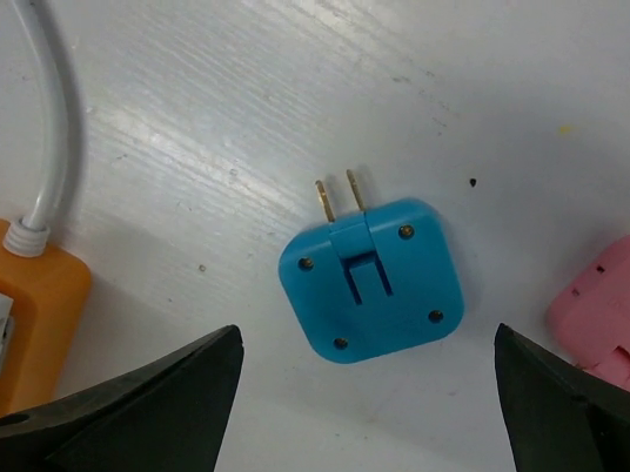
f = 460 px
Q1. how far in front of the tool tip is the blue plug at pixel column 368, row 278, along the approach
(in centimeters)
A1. 3.1

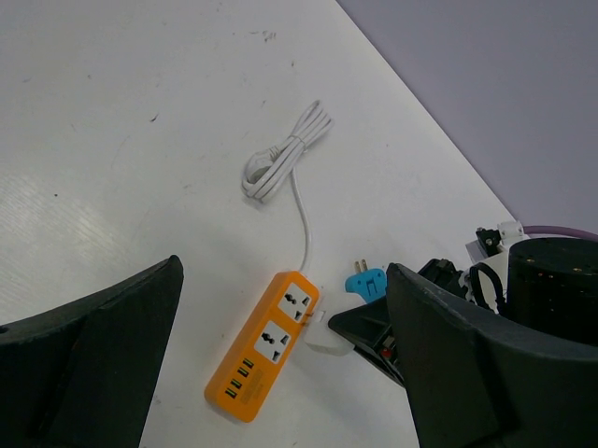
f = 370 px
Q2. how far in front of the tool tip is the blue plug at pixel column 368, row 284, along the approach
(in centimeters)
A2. 17.3

